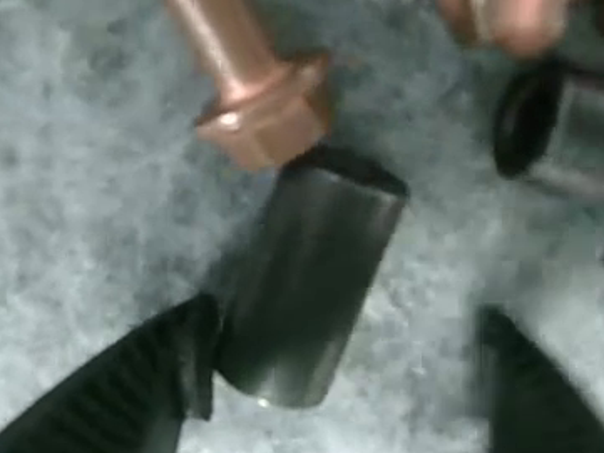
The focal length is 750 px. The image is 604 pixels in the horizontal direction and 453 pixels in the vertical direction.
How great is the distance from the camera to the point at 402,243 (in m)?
0.120

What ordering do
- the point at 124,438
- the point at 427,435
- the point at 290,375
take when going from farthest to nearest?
1. the point at 427,435
2. the point at 290,375
3. the point at 124,438

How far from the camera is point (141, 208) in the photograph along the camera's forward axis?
11.2 centimetres

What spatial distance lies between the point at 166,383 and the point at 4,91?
46 millimetres

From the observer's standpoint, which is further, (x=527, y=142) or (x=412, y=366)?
(x=412, y=366)

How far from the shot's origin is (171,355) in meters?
0.106

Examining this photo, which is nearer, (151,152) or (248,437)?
(151,152)

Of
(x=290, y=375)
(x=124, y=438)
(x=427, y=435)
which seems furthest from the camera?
(x=427, y=435)

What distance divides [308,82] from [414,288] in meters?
0.043

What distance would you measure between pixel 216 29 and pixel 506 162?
47 mm

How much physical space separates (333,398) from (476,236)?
0.120ft

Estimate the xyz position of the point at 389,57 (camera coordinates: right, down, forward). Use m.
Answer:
(0.012, -0.024, 0.107)

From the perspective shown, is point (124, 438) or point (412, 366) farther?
point (412, 366)

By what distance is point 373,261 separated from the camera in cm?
10.9

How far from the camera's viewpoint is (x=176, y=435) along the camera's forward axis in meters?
0.108

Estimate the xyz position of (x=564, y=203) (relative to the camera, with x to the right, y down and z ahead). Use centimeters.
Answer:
(4.1, -0.4, 12.1)

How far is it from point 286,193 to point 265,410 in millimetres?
43

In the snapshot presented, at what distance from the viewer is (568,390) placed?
109mm

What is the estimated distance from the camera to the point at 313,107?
0.098m

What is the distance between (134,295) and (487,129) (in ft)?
0.197

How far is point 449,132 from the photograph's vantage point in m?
0.114

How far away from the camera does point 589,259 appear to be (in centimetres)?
12.6

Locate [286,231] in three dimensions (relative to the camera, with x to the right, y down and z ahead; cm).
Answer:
(-0.2, 0.1, 10.7)
